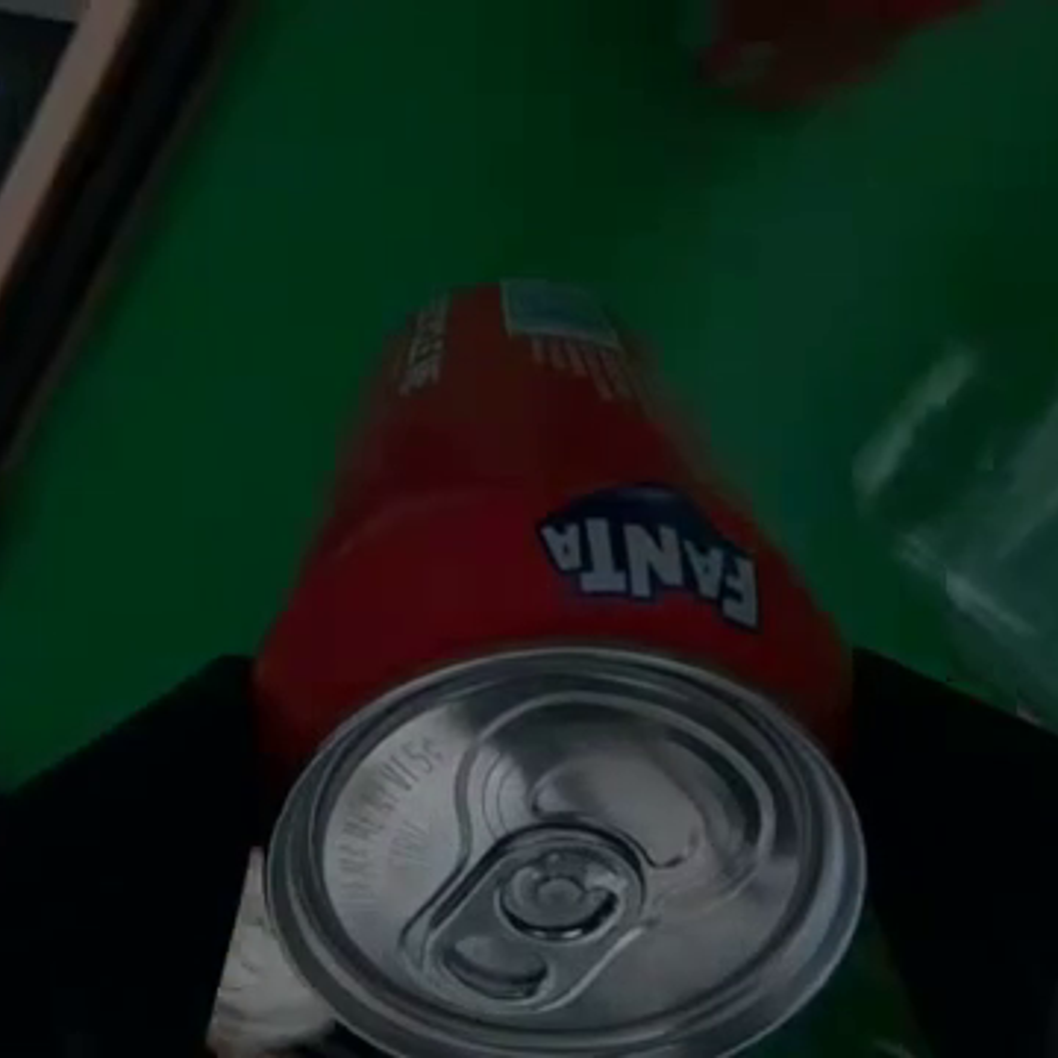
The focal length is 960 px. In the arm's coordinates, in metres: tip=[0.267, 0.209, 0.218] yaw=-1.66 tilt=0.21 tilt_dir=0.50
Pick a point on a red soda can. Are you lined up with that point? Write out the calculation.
Red soda can: at (553, 771)
Where the gripper would land: (524, 703)
Error right in the picture ~ 0.004 m
Error up in the picture ~ 0.003 m
Picture right, in the arm's axes = (cos(yaw), sin(yaw)) = (cos(-1.66), sin(-1.66)) = (-0.089, -0.996)
Picture up, in the arm's axes = (-sin(yaw), cos(yaw)) = (0.996, -0.089)
Move = error right * picture right + error up * picture up = 0.004 * (-0.089, -0.996) + 0.003 * (0.996, -0.089) = (0.003, -0.004) m
Target = tip + move = (0.267, 0.209) + (0.003, -0.004) = (0.270, 0.205) m
Length of the move = sqrt(0.003**2 + (-0.004)**2) = 0.005 m
Lined up (within 0.02 m)? 0.005 < 0.02, so yes
